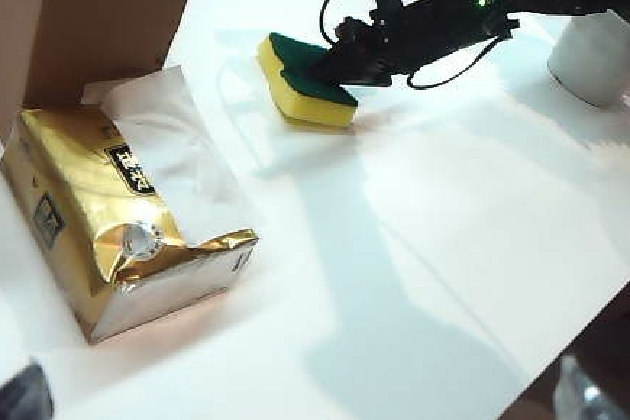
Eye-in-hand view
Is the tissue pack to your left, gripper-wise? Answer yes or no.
yes

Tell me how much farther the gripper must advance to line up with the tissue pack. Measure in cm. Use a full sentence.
Counting only the direction the gripper points, the tissue pack is ahead of the jaw tips by 20.9 centimeters.

